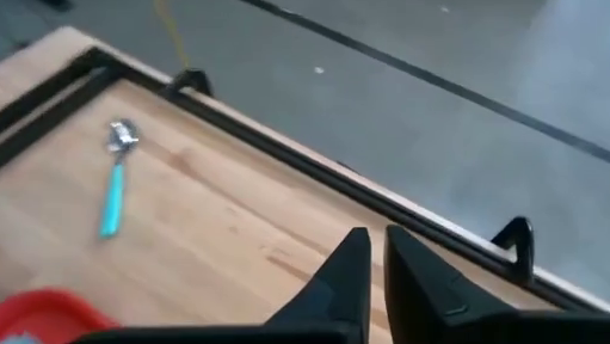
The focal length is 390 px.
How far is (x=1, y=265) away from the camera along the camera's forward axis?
1.694ft

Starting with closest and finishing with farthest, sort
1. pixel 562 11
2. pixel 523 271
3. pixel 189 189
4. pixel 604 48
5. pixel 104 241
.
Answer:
pixel 523 271 < pixel 104 241 < pixel 189 189 < pixel 604 48 < pixel 562 11

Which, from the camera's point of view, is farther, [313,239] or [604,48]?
[604,48]

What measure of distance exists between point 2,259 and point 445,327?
2.038 feet

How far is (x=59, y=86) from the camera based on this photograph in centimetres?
67.4

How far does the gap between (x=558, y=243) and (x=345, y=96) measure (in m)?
1.122

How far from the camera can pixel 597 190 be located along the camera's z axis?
1611 millimetres

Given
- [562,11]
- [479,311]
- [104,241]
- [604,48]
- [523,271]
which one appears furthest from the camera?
[562,11]

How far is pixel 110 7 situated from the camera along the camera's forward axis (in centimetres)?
223.4

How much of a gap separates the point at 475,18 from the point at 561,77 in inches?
24.23

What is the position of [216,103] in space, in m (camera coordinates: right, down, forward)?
(-0.147, -0.116, 0.671)

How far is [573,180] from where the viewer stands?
5.368 ft

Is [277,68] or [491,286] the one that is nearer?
[491,286]

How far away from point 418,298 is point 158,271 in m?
0.505

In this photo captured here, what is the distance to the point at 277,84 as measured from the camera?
192.0cm

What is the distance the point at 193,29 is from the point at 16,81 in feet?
5.202

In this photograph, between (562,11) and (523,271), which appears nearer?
(523,271)

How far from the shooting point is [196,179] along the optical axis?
0.593 m

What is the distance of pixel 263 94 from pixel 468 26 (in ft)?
4.338

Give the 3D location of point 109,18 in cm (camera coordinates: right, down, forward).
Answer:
(-105.1, -82.9, 218.0)

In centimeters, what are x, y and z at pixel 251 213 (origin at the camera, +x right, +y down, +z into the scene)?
(-7.5, 5.9, 56.3)

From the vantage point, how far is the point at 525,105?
1.890 meters

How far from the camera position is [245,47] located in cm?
207.1
